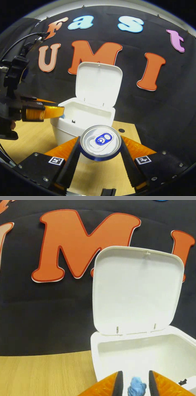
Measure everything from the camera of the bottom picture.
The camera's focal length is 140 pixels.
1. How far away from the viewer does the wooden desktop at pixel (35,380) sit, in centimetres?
41.5 cm
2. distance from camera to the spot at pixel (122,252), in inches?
9.1 in
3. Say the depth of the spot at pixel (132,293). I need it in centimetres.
26.2 cm
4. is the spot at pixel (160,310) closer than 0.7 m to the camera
Yes
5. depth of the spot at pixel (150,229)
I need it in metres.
0.452 m
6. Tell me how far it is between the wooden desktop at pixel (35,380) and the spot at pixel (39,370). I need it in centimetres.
6.6 cm
